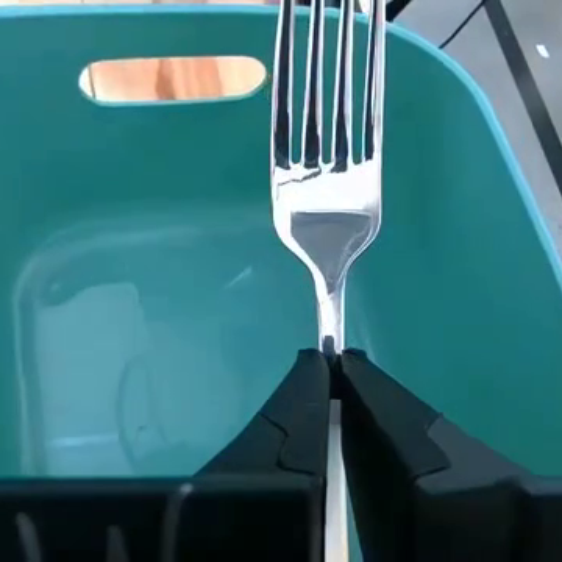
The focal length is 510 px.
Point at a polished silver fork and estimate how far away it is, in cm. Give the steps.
Position in the image: (327, 189)
Opposite edges: (272, 175), (380, 177)
Size in the image = √((380 − 272)² + (177 − 175)²) = 108 px
Physical size ≈ 2.4 cm
Depth = focal length × physical size / size in the image = 510 × 2.4 / 108 = 11.3 cm
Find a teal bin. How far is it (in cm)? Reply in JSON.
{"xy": [100, 325], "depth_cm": 16.1}
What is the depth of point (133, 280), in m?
0.168
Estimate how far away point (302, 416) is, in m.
0.074
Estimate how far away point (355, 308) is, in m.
0.178
